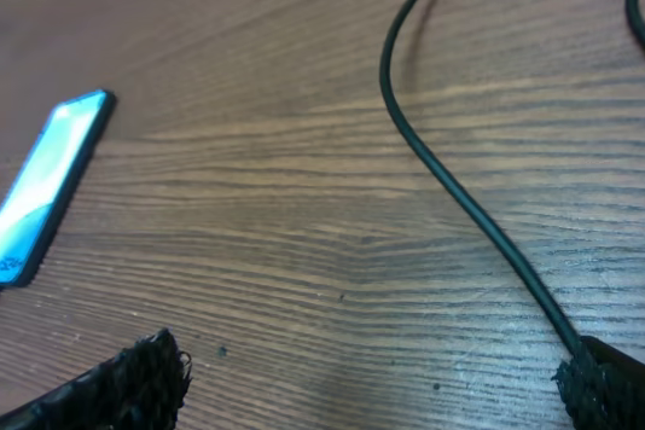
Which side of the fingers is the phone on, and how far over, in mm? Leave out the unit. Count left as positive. +250
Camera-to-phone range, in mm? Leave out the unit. 283
